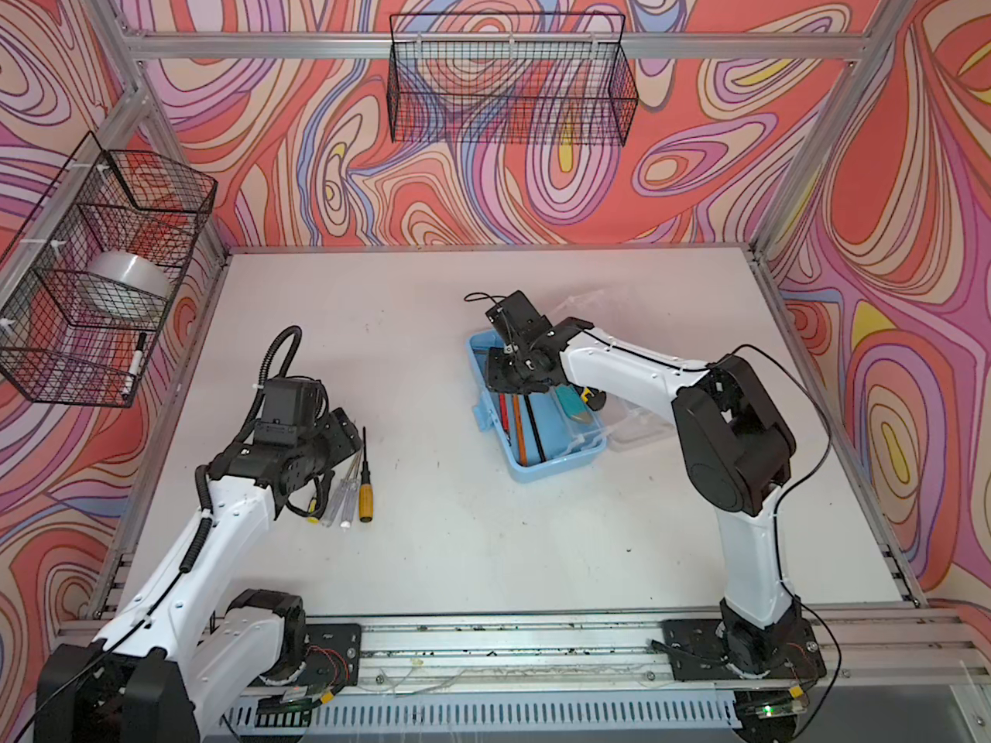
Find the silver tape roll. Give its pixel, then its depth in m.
(125, 285), 0.712 m
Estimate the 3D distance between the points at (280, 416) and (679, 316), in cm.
80.3
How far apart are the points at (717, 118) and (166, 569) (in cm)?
107.9
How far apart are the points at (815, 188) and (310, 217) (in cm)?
102.2
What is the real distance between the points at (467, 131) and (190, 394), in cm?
69.7
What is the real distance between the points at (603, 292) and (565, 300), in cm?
7.2
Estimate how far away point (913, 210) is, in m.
0.85
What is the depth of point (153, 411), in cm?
101.9
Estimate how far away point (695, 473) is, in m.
0.57
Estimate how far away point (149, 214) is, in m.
1.02
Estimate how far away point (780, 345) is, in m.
1.09
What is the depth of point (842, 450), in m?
0.98
